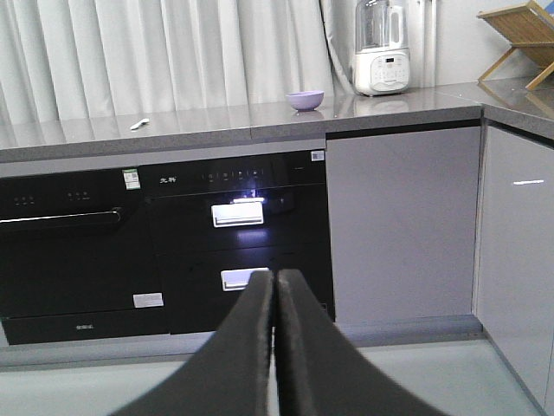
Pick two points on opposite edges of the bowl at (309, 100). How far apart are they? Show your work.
Real size ~ 11.3 cm
Edges: (289, 102), (322, 99)
Size in the image = sqrt((322 - 289)**2 + (102 - 99)**2) = 33 px
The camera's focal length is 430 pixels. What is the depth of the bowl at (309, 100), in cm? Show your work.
Distance from the camera = focal length * real size / size in the image = 430 * 11.3 / 33 = 147.2 cm
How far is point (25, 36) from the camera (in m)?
1.87
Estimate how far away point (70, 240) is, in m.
1.44
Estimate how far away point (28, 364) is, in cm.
162.6
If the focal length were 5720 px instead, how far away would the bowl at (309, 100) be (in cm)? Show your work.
Distance from the camera = focal length * real size / size in the image = 5720 * 11.3 / 33 = 1958.7 cm
